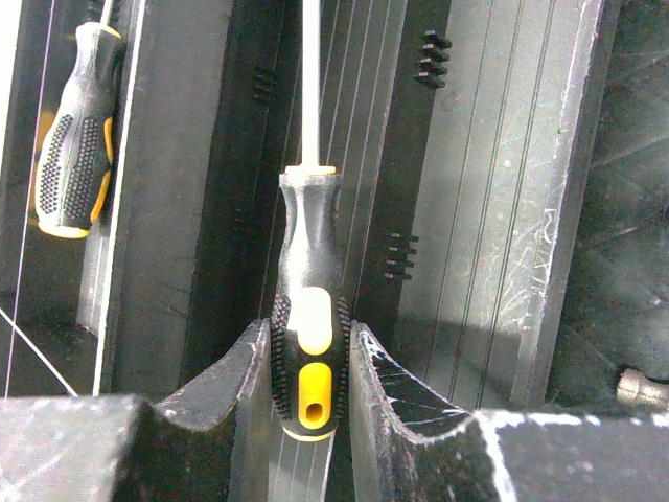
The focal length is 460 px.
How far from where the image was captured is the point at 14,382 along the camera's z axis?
186mm

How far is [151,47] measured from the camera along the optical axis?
0.383ft

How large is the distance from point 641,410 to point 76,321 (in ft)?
0.700

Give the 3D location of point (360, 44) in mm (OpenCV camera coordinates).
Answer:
(9, -75, 166)

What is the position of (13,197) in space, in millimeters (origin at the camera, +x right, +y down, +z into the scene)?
(-160, -27, 218)

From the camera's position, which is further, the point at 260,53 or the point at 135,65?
the point at 260,53

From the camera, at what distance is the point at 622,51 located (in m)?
0.248

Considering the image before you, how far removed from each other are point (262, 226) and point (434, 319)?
0.089 meters

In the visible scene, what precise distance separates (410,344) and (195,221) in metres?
0.084

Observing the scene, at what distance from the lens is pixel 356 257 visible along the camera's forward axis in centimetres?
15.7

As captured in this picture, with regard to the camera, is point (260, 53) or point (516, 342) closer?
point (516, 342)

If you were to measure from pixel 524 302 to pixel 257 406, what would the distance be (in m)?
0.088

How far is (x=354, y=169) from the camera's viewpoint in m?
0.165

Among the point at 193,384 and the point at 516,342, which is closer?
the point at 193,384

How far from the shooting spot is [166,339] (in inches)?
5.11

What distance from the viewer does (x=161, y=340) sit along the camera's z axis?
12.9 centimetres

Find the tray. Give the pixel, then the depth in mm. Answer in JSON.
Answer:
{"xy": [484, 209], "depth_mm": 144}

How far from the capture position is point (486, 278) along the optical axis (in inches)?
5.59
